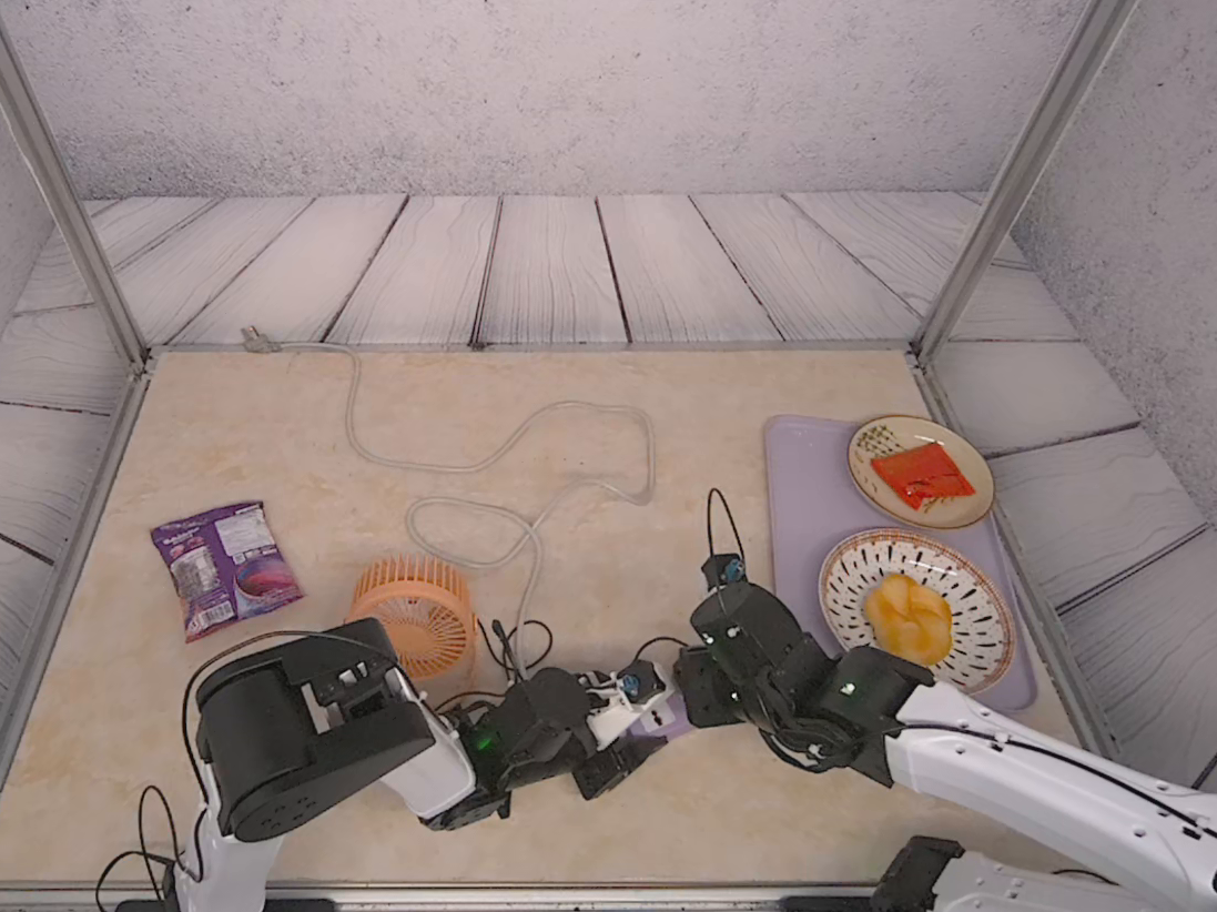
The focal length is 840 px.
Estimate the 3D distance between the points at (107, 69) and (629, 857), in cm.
100.4
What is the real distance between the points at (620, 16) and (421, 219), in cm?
35.1
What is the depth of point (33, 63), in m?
0.941
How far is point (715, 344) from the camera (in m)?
1.265
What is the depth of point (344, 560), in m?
1.009
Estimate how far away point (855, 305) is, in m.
1.221
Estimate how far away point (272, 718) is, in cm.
50.0
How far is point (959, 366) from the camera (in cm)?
121.5
